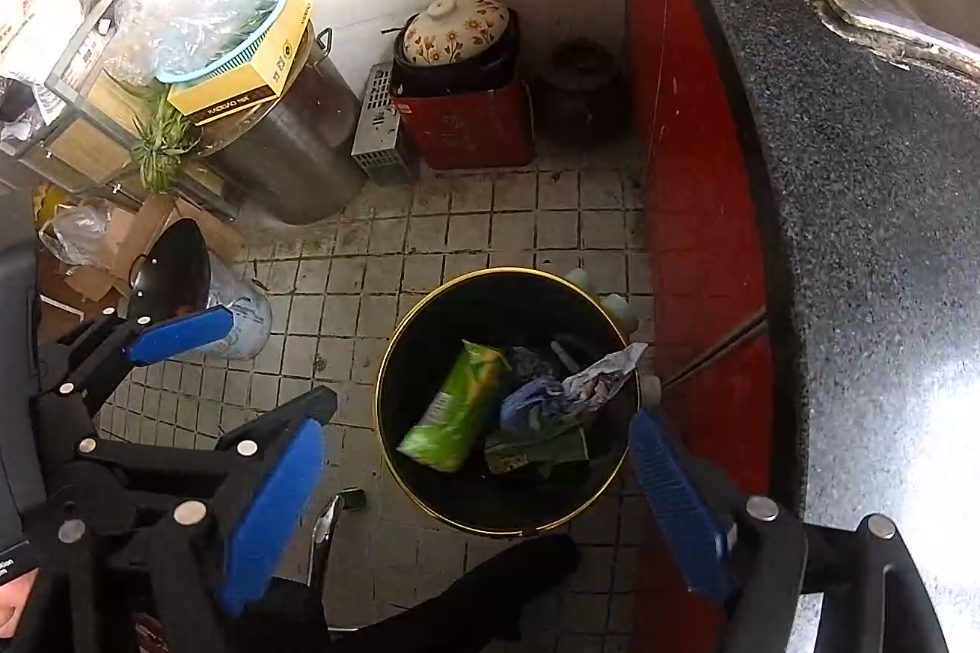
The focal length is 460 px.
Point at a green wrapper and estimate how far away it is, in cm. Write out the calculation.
Position in the image: (440, 441)
Edge pixels: (424, 465), (496, 350)
Apparent size = sqrt((496 - 424)**2 + (465 - 350)**2) = 136 px
Actual size ~ 13.2 cm
Depth = focal length * actual size / apparent size = 460 * 13.2 / 136 = 44.6 cm
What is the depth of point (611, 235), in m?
0.952
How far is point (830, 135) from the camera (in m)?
0.129
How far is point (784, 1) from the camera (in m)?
0.151
